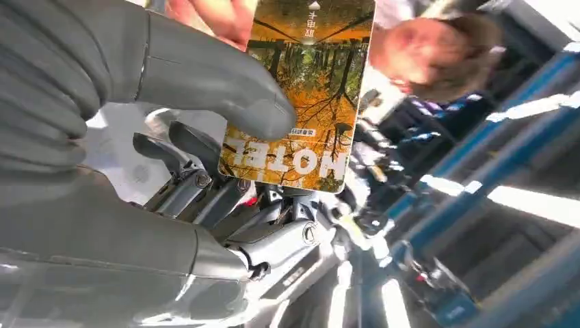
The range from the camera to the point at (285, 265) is 0.12 metres.
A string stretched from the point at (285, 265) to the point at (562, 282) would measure 2.53 metres.
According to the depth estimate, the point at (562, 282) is 1.84 metres from the camera.
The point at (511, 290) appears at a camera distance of 1.89 metres.
